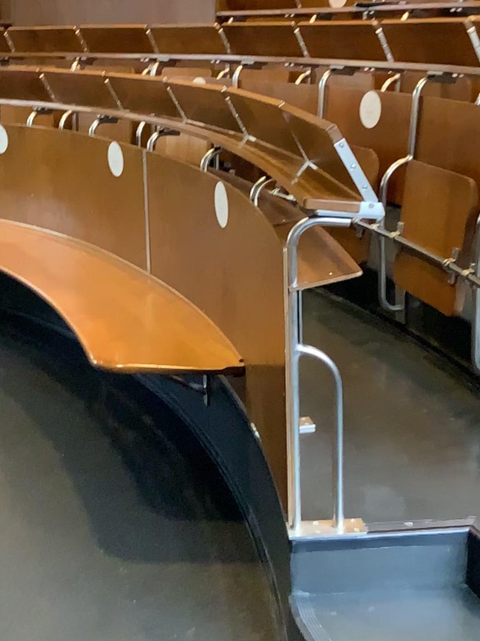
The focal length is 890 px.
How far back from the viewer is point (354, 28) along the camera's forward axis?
362 centimetres

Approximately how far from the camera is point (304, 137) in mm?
2474

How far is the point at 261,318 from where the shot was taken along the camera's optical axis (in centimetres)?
241

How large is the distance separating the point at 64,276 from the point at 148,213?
401mm

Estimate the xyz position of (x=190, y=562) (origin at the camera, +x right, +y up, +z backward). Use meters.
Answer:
(-0.14, -0.66, -2.53)

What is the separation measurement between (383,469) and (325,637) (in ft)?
1.65

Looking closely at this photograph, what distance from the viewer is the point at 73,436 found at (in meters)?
3.26

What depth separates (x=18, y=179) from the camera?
434 cm

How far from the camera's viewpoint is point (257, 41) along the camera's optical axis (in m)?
4.19

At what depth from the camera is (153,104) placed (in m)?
3.45

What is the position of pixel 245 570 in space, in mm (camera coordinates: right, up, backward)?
(14, -667, -2484)

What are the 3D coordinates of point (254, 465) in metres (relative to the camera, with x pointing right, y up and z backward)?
(0.04, -0.44, -2.76)

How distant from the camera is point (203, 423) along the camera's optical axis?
3028 mm

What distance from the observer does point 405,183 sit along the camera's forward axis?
9.75 feet

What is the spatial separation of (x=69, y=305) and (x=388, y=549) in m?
1.47

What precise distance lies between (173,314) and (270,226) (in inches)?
34.7

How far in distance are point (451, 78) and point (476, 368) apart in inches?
38.6
